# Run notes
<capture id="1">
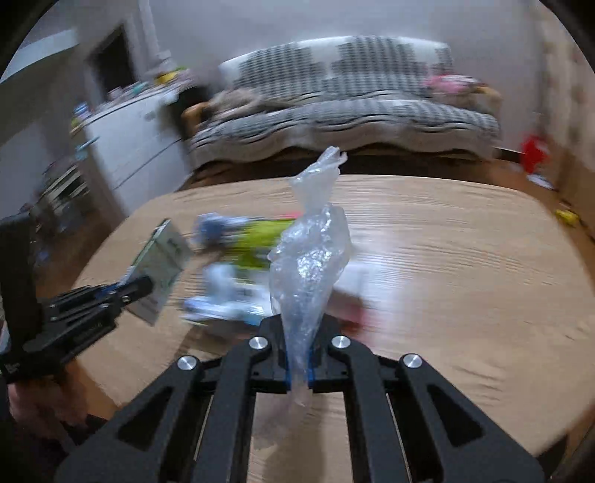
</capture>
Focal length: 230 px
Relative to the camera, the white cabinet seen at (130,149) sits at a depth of 108 centimetres.
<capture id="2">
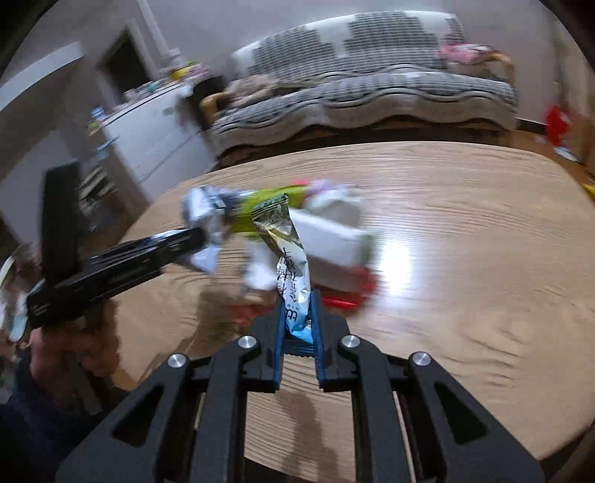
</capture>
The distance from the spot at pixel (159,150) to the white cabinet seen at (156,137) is 10 centimetres.
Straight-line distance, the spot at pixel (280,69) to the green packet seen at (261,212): 157 centimetres.
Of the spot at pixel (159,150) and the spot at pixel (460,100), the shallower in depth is the spot at pixel (460,100).
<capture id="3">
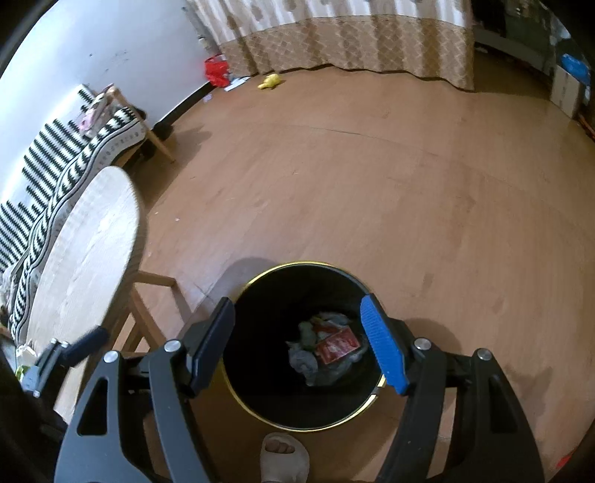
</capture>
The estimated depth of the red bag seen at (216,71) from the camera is 155 centimetres.
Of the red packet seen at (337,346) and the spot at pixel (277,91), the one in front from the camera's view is the red packet seen at (337,346).
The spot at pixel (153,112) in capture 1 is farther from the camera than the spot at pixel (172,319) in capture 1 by 91 centimetres.
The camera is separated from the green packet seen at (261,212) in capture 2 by 14 centimetres.
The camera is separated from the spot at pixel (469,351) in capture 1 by 18 centimetres.
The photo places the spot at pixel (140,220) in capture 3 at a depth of 20 centimetres.
